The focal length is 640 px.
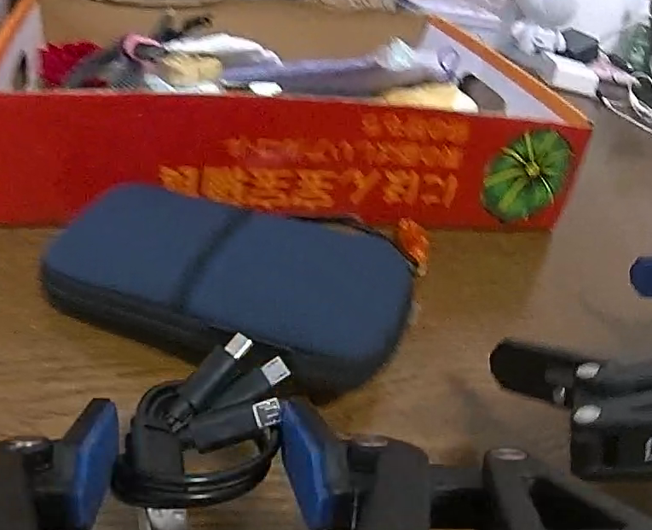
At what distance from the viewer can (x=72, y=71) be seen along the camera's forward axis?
0.368 meters

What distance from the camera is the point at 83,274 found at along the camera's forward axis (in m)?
0.230

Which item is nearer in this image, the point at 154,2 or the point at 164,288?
the point at 164,288

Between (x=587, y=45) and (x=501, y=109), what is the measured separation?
0.467 m

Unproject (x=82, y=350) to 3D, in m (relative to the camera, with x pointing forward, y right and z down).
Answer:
(0.229, -0.093, 0.033)

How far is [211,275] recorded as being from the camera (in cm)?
22.5

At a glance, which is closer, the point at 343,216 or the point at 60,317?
the point at 60,317

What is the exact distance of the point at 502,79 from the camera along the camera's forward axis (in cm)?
42.4

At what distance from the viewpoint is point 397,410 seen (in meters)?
0.237

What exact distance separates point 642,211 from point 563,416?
0.876 ft

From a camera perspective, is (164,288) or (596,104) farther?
(596,104)

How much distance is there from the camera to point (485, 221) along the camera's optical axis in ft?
1.181

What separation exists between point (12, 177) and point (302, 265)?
144 mm

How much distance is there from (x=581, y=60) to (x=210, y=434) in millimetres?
804

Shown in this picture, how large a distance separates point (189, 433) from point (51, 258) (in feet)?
0.416

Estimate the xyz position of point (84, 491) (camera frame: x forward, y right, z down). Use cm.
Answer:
(9.7, -4.0, 3.9)

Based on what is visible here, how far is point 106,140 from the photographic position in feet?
0.878

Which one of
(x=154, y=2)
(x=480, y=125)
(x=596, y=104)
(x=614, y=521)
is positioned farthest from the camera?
(x=596, y=104)

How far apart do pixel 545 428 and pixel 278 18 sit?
375mm

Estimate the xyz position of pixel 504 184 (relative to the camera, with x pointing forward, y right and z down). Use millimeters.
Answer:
(347, 102, -44)

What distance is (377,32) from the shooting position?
0.510 metres

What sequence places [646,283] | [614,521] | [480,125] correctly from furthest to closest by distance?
[480,125], [646,283], [614,521]

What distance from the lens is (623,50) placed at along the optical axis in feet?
2.742
